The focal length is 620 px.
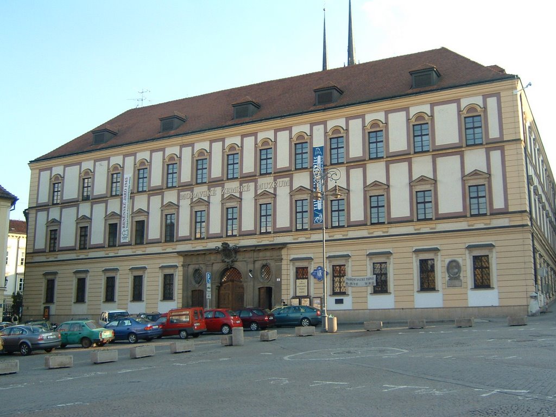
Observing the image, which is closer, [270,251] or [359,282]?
[359,282]

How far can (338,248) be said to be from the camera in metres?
43.8

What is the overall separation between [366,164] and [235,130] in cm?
1166

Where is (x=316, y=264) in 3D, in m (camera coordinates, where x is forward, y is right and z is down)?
(44.19, 2.73, 4.01)

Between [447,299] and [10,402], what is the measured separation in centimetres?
3025

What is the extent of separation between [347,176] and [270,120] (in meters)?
7.96

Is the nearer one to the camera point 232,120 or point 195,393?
point 195,393

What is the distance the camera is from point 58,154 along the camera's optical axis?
59.0 metres

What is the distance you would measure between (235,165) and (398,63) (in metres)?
15.2

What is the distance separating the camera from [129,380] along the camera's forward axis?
17859 millimetres

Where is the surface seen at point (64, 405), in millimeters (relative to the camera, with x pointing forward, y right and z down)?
(13766, -4744, 4370)

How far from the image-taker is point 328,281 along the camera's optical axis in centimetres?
4369

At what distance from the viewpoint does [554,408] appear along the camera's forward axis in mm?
11367

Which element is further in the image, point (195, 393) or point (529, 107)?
point (529, 107)

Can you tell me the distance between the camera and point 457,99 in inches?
1626

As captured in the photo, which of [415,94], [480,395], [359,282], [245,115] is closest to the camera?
[480,395]

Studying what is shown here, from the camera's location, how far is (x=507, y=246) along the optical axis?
3838cm

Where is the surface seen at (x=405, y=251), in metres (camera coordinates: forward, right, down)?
(41.34, 8.49, 2.84)

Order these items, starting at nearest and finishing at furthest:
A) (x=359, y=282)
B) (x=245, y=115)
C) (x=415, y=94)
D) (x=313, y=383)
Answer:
(x=313, y=383), (x=359, y=282), (x=415, y=94), (x=245, y=115)

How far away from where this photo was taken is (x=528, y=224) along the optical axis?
125 ft

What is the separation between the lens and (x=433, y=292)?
40094mm

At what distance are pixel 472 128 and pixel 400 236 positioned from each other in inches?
333

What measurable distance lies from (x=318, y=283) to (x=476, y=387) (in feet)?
99.2
